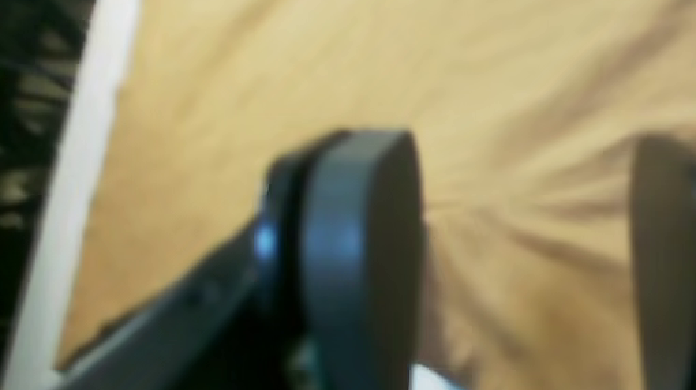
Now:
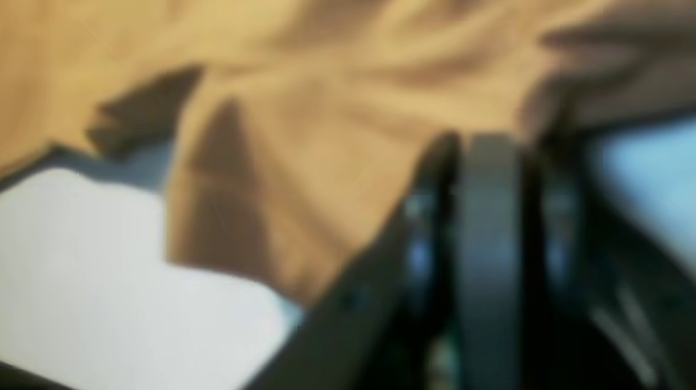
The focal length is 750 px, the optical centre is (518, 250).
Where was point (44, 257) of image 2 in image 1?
hidden
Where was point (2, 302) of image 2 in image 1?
out of view
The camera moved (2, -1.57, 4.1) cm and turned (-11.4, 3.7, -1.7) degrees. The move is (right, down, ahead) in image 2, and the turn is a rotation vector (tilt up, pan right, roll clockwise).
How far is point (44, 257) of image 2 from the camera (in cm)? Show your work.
In image 1: hidden, so can't triangulate
Estimated depth ~ 32.2 cm
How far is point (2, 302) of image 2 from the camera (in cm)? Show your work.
In image 1: out of view, so can't triangulate
Estimated depth ~ 35.3 cm
